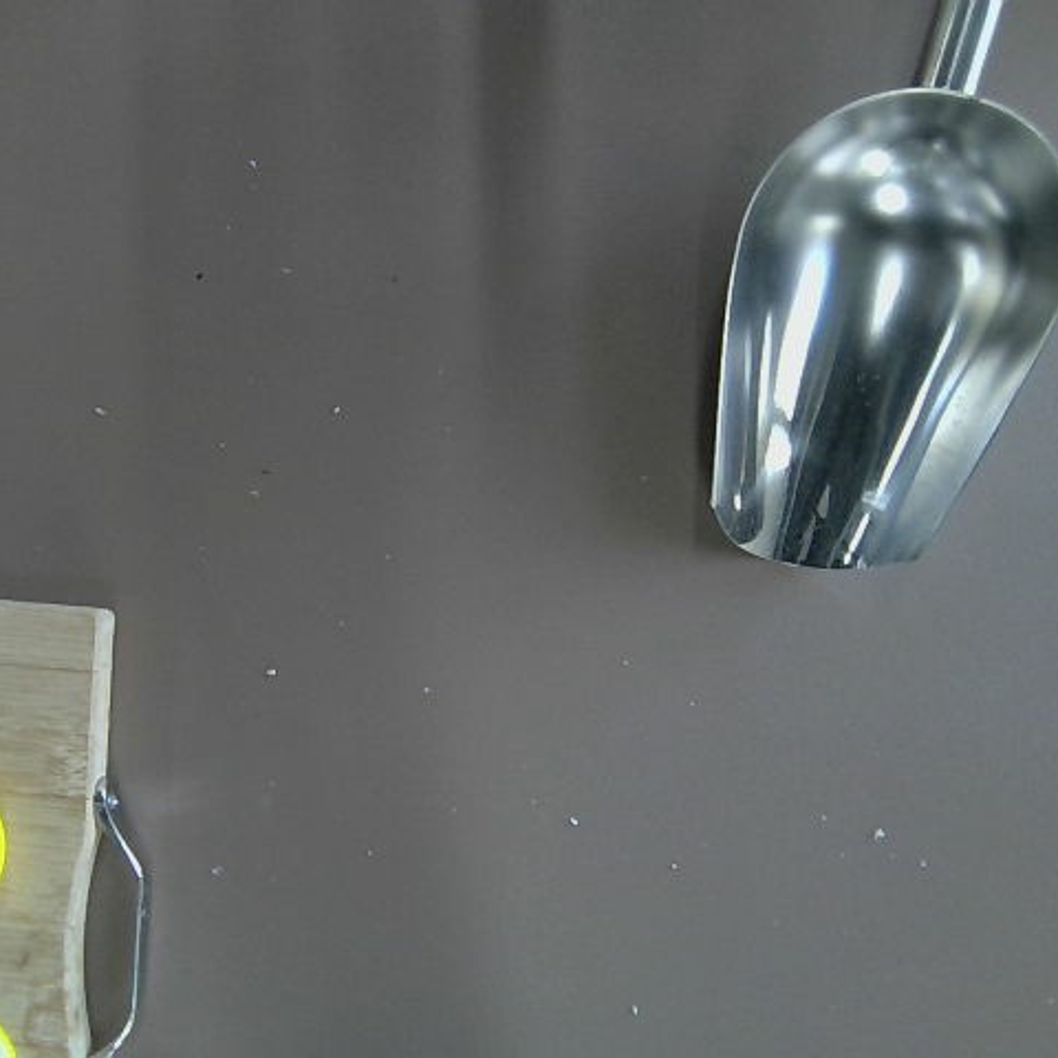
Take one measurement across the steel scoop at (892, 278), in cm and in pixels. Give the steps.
Real size ≈ 15.0 cm
Endpoints: (756, 552), (982, 101)
Size in the image = √((982 - 756)² + (552 - 101)²) = 504 px
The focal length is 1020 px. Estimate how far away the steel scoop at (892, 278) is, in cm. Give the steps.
Distance from the camera = focal length × real size / size in the image = 1020 × 15.0 / 504 = 30.4 cm
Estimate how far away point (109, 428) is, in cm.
36.6
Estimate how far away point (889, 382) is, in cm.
32.1
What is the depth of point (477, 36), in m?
0.35
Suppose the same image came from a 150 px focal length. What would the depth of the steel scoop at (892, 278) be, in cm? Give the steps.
Distance from the camera = focal length × real size / size in the image = 150 × 15.0 / 504 = 4.5 cm
